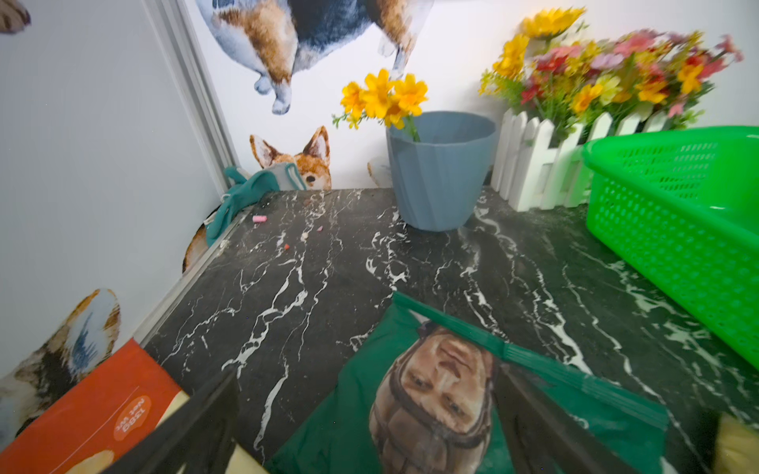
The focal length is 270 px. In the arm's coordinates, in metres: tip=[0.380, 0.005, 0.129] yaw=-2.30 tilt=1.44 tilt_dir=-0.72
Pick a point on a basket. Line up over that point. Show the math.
Basket: at (678, 237)
Spot straight below the gripper: below the image
Error right in the image ≈ 0.266 m
Error up in the image ≈ 0.139 m
Image right, in the arm's axes = (cos(yaw), sin(yaw)) = (cos(-2.30), sin(-2.30)) = (-0.666, -0.746)
Image up, in the arm's axes = (-sin(yaw), cos(yaw)) = (0.746, -0.666)
Move = error right × image right + error up × image up = 0.266 × (-0.666, -0.746) + 0.139 × (0.746, -0.666) = (-0.073, -0.291) m
Goal = tip + move = (0.380, 0.005) + (-0.073, -0.291) = (0.307, -0.286) m
Distance to move = √((-0.073)² + (-0.291)²) = 0.300 m
Lined up before moving (within 0.02 m)? 0.300 ≥ 0.02, so no
